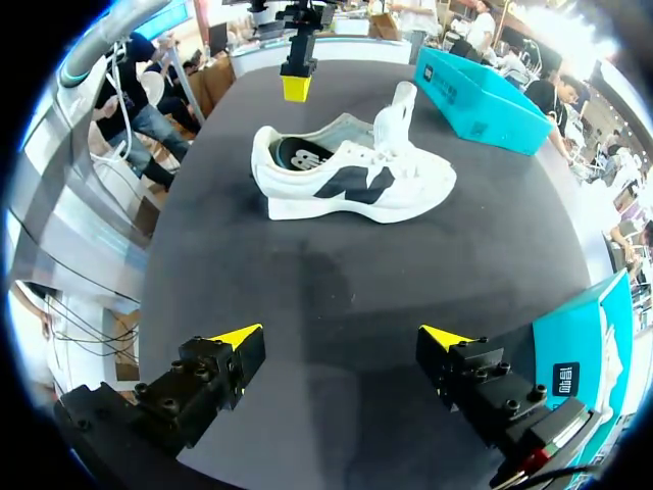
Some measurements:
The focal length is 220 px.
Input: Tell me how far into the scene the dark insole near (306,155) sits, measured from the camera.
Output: approx. 25.1 centimetres
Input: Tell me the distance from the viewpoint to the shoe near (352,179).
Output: approx. 23.6 centimetres
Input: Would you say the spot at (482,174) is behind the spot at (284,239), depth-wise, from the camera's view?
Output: yes
